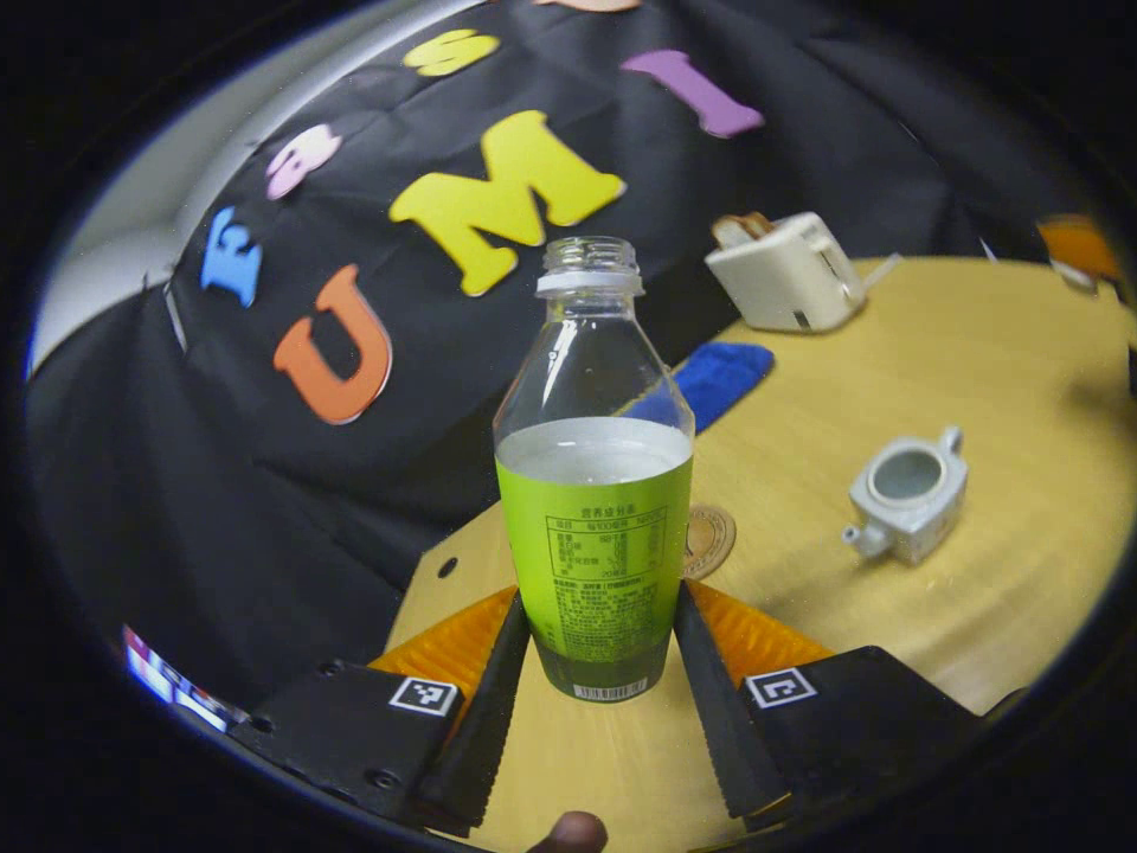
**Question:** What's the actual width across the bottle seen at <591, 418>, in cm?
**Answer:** 5.0 cm.

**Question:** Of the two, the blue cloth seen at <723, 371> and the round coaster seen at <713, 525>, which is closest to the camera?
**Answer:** The round coaster.

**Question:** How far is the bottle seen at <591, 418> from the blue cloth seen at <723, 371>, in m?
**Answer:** 0.441 m.

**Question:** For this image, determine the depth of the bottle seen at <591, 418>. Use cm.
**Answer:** 8.9 cm.

